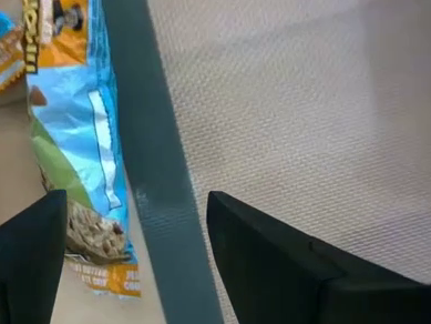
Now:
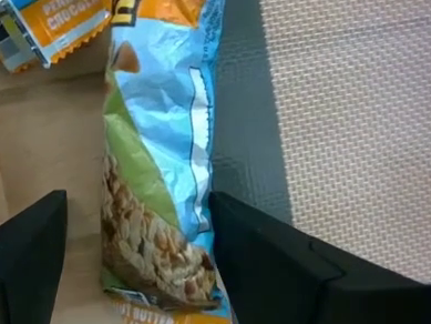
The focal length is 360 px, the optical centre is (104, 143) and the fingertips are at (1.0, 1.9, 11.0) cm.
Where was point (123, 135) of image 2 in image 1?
[46, 150]
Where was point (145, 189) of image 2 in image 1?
[67, 184]
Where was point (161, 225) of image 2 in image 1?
[79, 208]
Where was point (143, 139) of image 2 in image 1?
[61, 149]
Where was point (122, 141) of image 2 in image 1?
[46, 154]
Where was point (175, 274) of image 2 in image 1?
[95, 239]
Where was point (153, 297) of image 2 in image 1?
[87, 257]
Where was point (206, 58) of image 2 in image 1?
[102, 81]
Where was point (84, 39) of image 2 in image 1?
[11, 79]
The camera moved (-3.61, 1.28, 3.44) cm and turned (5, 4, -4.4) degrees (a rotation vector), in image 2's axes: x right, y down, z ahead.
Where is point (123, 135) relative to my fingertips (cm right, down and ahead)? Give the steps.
In image 1: (46, 150)
Lens distortion: small
Without the rotation = (46, 150) rotated by (-5, -4, 4.4) degrees = (18, 176)
Disparity in x = 18 - 123 = -105 px
Pixels from centre = 18 - 104 = -86 px
Depth = (focal length × move right - pixels from centre × move ahead) / disparity = (360 × (-3.61) - (-86) × 3.44) / (-105) = (-1299.6 - (-295.84)) / (-105) = -1003.76 / (-105) = 9.6 cm
Right of the camera = (x - centre x) × depth / focal length = (123 - 104) × 9.6 / 360 = 0.5 cm
Down from the camera = (y - centre y) × depth / focal length = (135 - 143) × 9.6 / 360 = -0.2 cm
Offset = (right, down, depth) - fingertips = (0.5, -0.2, 9.6) - (1.0, 1.9, 11.0) = (-0.5, -2.1, -1.4) cm
Would the fingertips close on that exact spot? no
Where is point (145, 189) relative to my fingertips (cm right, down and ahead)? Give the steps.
In image 1: (67, 184)
Lens distortion: small
Without the rotation = (67, 184) rotated by (-5, -4, 4.4) degrees = (36, 213)
Disparity in x = 36 - 145 = -109 px
Pixels from centre = 36 - 104 = -68 px
Depth = (focal length × move right - pixels from centre × move ahead) / disparity = (360 × (-3.61) - (-68) × 3.44) / (-109) = (-1299.6 - (-233.92)) / (-109) = -1065.68 / (-109) = 9.8 cm
Right of the camera = (x - centre x) × depth / focal length = (145 - 104) × 9.8 / 360 = 1.1 cm
Down from the camera = (y - centre y) × depth / focal length = (189 - 143) × 9.8 / 360 = 1.3 cm
Offset = (right, down, depth) - fingertips = (1.1, 1.3, 9.8) - (1.0, 1.9, 11.0) = (0.1, -0.6, -1.2) cm
Would the fingertips close on that exact spot? yes
